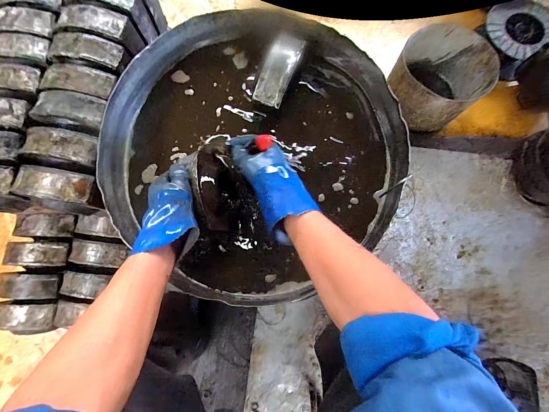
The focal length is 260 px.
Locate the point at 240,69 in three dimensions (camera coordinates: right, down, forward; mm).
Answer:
(-76, -305, 579)

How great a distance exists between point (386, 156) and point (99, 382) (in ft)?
1.887

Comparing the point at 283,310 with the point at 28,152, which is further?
the point at 283,310

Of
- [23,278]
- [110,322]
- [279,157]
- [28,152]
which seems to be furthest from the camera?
[23,278]

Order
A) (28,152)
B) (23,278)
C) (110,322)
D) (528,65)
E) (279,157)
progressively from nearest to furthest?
(110,322) → (279,157) → (28,152) → (23,278) → (528,65)

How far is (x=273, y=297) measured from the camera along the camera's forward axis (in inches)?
19.52

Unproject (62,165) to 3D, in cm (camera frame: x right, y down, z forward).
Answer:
(-42.9, -8.2, 52.4)

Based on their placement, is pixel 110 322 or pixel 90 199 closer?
pixel 110 322

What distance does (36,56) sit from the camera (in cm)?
55.8

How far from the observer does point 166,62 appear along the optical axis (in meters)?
0.557

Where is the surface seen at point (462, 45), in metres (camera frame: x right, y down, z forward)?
(0.580, -0.497, 0.800)

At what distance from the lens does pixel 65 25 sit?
22.01 inches

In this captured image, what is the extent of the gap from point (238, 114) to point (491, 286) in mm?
916

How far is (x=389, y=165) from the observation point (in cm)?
53.6

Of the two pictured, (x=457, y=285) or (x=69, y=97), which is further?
(x=457, y=285)

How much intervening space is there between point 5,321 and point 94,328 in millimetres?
606

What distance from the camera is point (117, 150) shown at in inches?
20.46

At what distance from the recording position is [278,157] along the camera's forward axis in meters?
0.434

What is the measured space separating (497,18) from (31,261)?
5.130 ft

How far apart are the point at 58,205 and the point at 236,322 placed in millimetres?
548

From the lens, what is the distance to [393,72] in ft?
2.761

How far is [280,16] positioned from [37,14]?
0.531 m

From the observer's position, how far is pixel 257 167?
1.342ft
